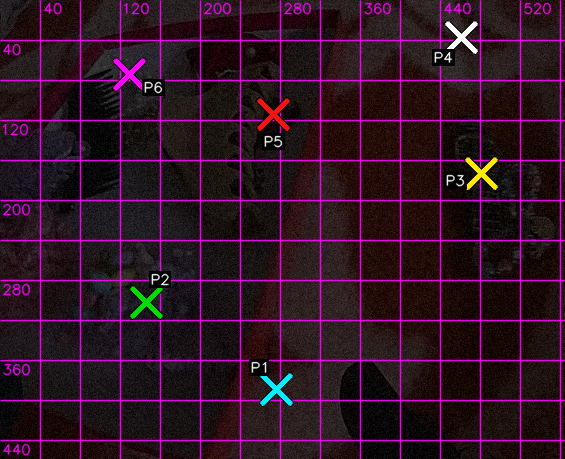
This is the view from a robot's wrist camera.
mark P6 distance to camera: 0.320 meters
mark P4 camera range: 0.307 meters
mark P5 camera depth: 0.273 meters
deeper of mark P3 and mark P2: mark P3
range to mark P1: 0.182 meters
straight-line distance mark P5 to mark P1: 0.161 meters
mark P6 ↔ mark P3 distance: 0.251 meters
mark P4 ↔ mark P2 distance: 0.285 meters
